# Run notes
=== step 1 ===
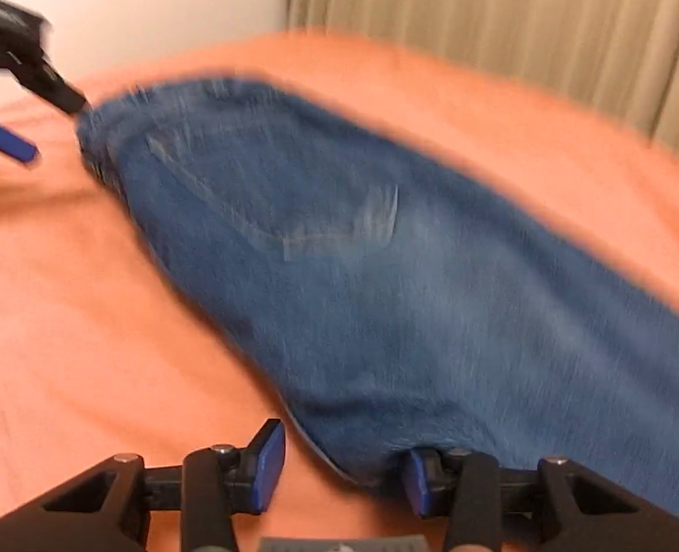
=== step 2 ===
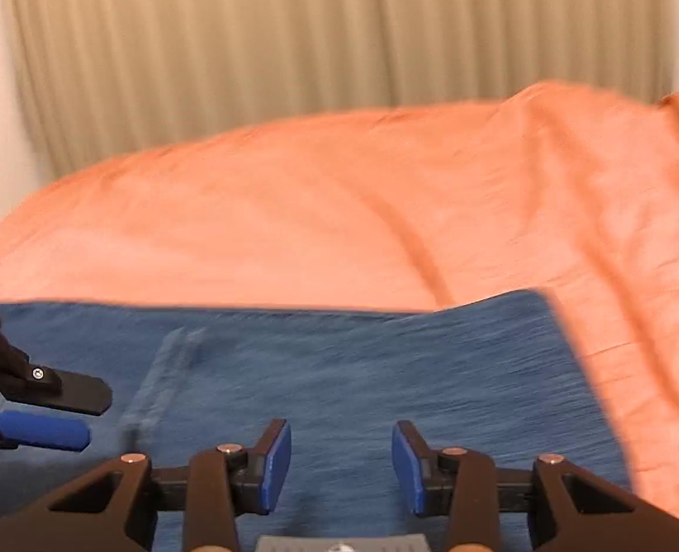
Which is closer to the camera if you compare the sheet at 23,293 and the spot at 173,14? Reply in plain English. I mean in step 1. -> the sheet at 23,293
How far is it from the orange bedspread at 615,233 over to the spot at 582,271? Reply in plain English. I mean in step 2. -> 8.4 cm
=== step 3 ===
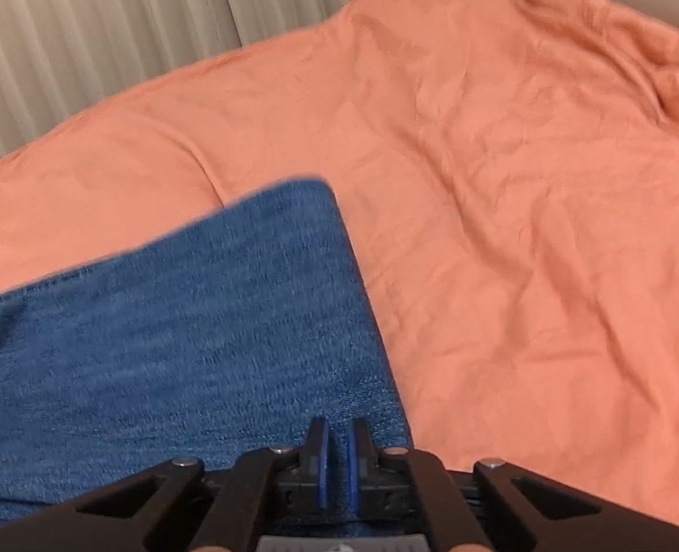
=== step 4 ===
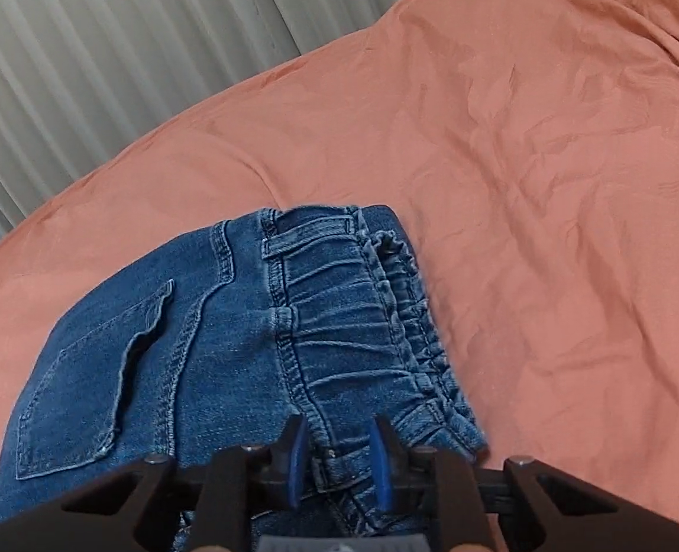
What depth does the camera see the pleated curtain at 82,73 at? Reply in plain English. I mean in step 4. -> I'd estimate 123.8 cm.
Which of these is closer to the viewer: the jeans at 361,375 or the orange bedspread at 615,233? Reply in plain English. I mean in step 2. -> The jeans is closer.
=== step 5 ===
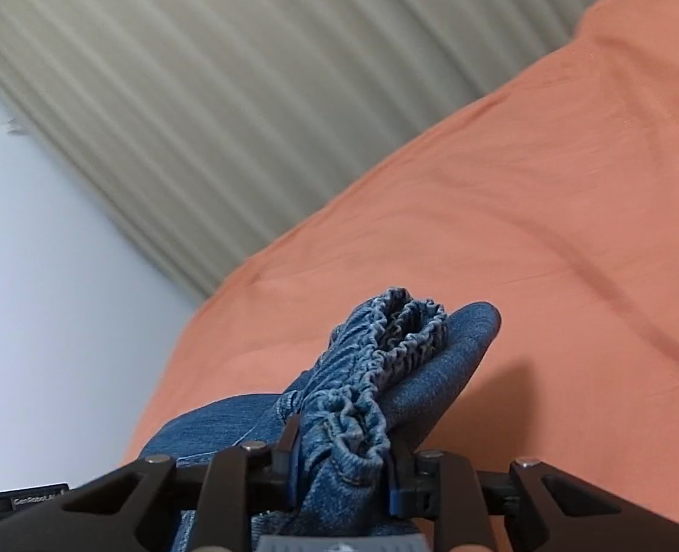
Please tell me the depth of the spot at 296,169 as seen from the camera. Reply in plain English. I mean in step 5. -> Approximately 153.8 cm.
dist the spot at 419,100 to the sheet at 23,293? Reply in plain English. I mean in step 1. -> Roughly 45.4 cm in a straight line.
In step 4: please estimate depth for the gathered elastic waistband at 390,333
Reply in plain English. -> Roughly 18.9 cm.
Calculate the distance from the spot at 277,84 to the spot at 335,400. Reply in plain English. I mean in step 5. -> Around 146.6 cm.
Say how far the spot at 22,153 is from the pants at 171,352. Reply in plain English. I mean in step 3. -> Around 86.2 cm, point to point.
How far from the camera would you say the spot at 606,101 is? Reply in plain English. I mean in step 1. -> I'd estimate 115.6 cm.
